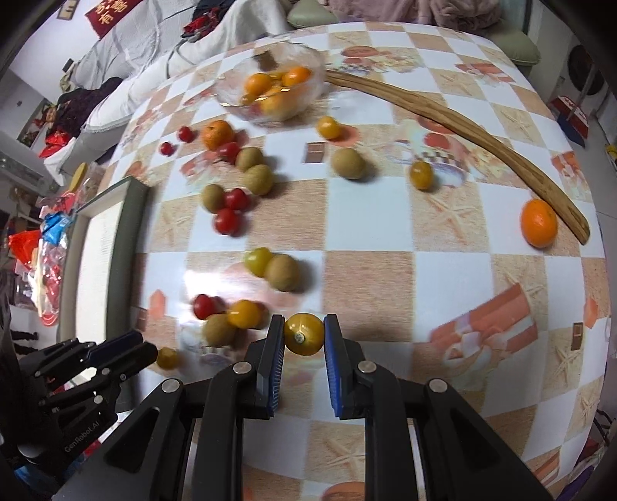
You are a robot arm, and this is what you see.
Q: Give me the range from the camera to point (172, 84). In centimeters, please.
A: ~33.7 cm.
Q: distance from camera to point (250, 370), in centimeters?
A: ~7.2 cm.
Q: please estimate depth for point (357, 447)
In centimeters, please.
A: ~13.2 cm.
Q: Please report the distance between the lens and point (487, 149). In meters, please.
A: ~0.153 m.
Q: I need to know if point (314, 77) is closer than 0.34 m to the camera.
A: Yes.
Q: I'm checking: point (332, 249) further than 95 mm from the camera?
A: Yes.
